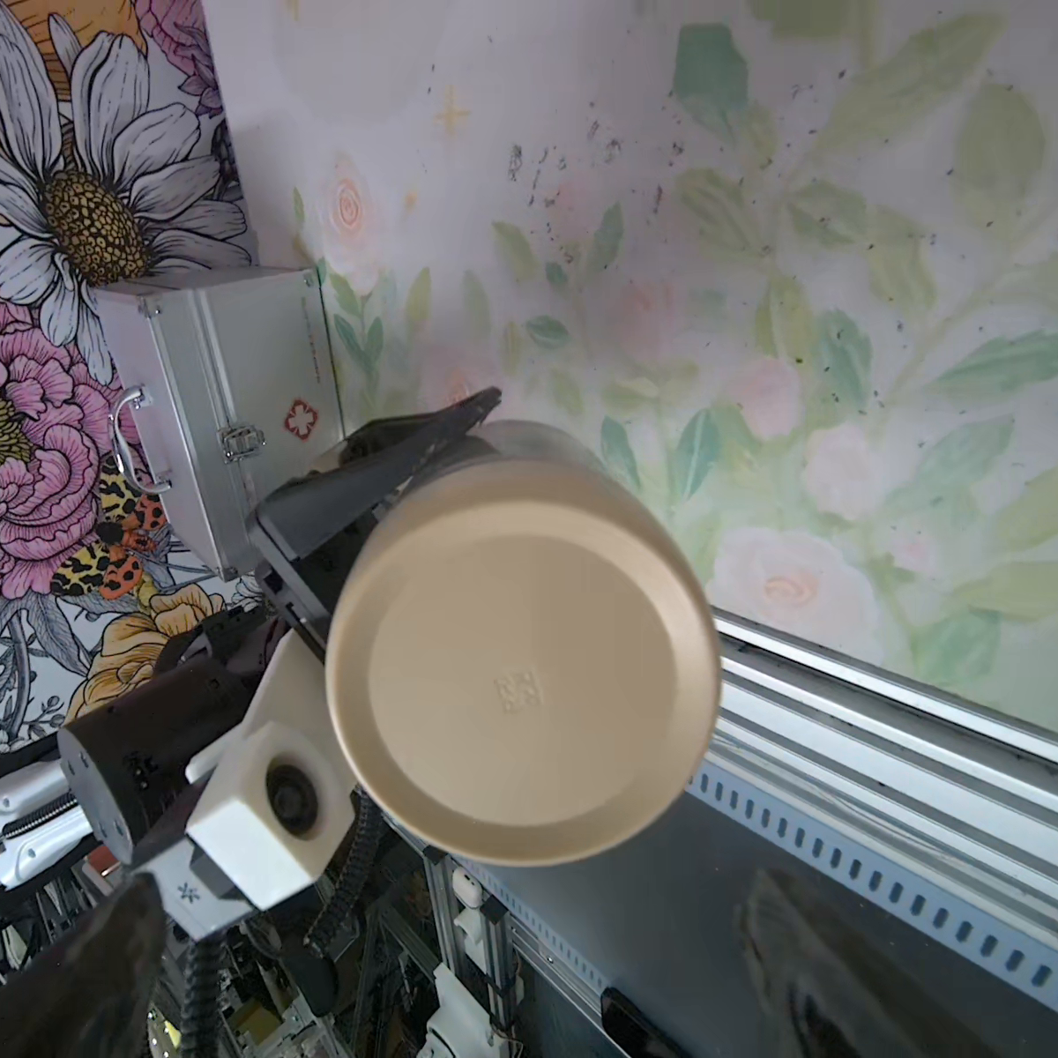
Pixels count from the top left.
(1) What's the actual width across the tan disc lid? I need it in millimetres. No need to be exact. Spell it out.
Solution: Seventy-three millimetres.
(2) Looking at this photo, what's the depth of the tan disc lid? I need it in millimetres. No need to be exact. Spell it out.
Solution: One hundred eleven millimetres.
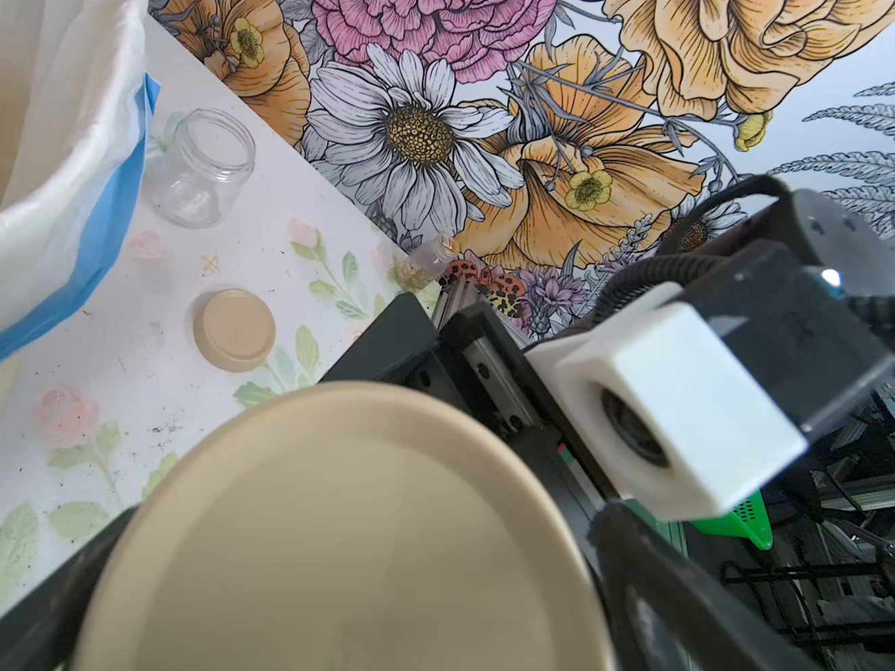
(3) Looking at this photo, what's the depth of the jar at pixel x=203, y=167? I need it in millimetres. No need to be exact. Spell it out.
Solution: Four hundred fifty millimetres.
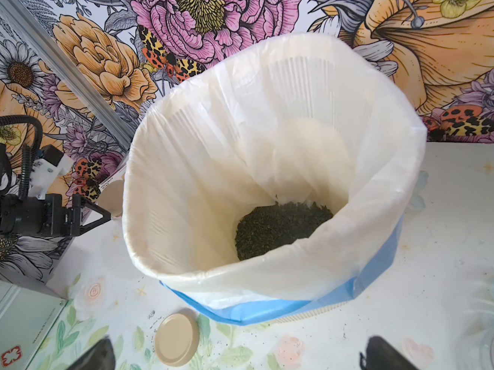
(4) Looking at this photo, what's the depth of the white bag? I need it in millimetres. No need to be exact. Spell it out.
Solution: Three hundred fifty-one millimetres.
